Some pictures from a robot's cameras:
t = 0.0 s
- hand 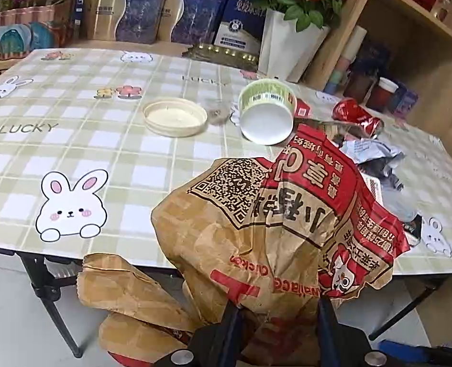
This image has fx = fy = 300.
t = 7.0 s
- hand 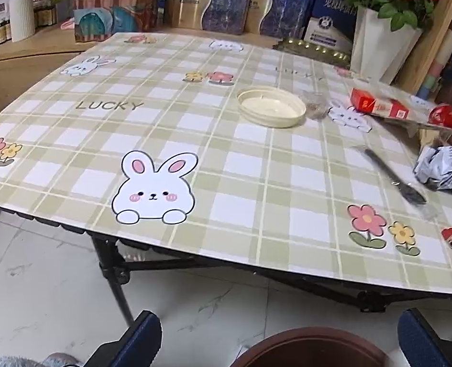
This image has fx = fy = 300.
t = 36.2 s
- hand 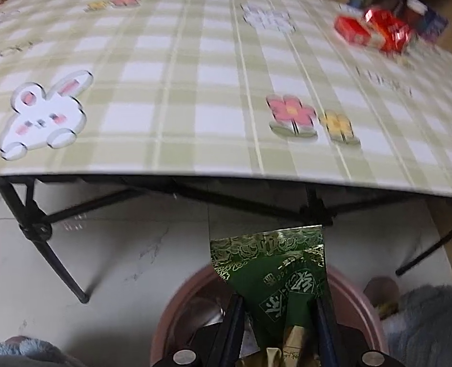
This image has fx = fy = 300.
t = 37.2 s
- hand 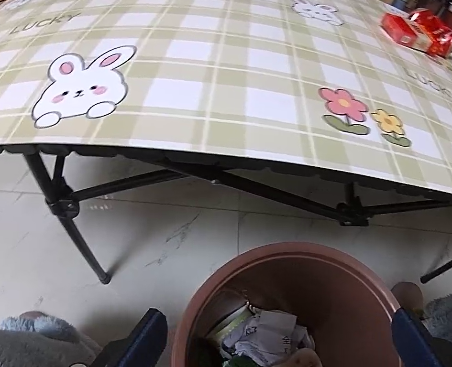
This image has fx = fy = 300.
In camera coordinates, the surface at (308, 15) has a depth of 0.319 meters.
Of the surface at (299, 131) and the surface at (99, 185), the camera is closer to the surface at (299, 131).
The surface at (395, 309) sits 0.268 meters from the camera.
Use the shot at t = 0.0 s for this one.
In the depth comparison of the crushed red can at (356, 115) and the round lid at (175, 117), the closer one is the round lid.
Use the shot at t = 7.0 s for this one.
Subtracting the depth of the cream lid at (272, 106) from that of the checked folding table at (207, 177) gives -0.119 meters.
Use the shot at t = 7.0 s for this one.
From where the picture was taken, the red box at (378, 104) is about 0.409 meters away.
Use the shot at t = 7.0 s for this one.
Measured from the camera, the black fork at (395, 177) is 0.309 meters away.
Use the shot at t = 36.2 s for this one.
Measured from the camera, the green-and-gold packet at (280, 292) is 0.110 meters away.
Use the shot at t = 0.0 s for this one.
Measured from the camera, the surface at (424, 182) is 0.493 meters away.
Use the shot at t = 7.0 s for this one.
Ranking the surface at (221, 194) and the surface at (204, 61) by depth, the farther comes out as the surface at (204, 61).
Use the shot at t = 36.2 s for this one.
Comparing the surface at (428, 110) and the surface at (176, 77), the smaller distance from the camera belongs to the surface at (176, 77).
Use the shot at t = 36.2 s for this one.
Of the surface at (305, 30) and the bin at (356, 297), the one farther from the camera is the surface at (305, 30).
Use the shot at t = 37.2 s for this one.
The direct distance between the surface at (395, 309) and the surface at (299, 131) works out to 0.240 meters.
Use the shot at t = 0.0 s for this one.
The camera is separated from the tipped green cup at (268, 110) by 0.372 meters.
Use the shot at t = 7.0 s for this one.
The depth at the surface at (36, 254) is 0.714 meters.
